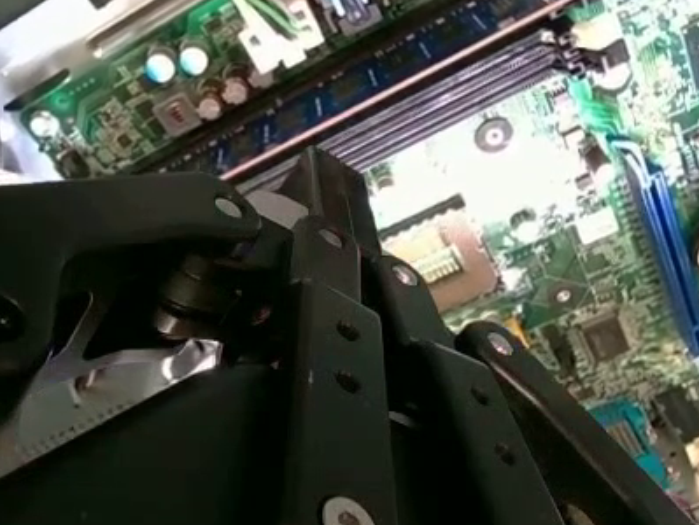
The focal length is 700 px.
Operator: Please determine how far apart the dark blue strip located at [437, 39] and point [568, 406] are.
A: 10.4cm B: 5.3cm
Robot: A
Operator: Please determine whether point [120, 118] is closer to the camera than point [568, 406].
A: Yes B: No
Robot: B
Operator: Taking depth into account, what's the distance between point [482, 77] and point [23, 261]?
A: 15.7cm B: 8.7cm C: 28.2cm D: 4.9cm
Robot: A
